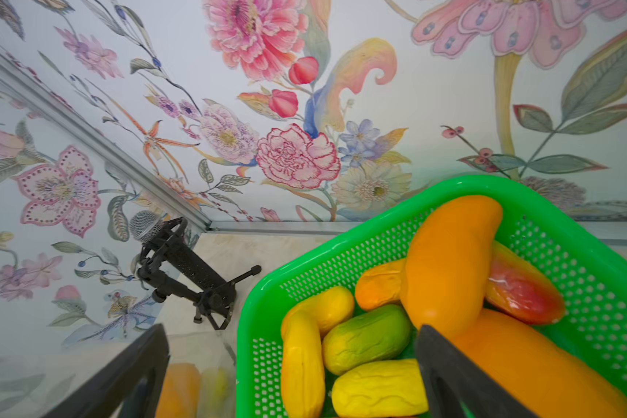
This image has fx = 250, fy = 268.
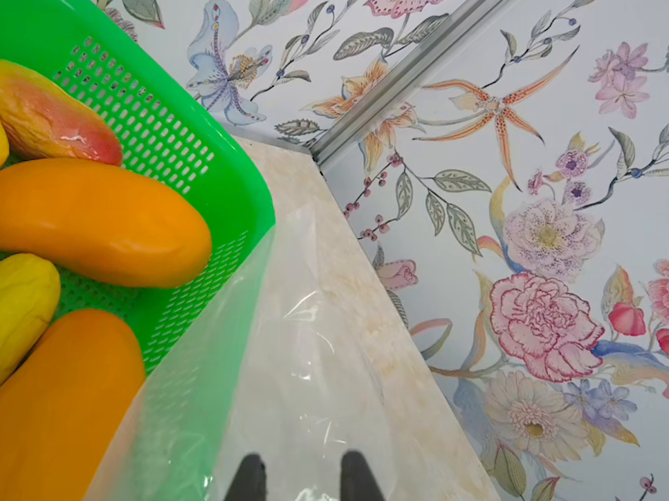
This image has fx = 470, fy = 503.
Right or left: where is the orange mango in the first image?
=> Right.
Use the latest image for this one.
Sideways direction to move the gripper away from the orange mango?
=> Right.
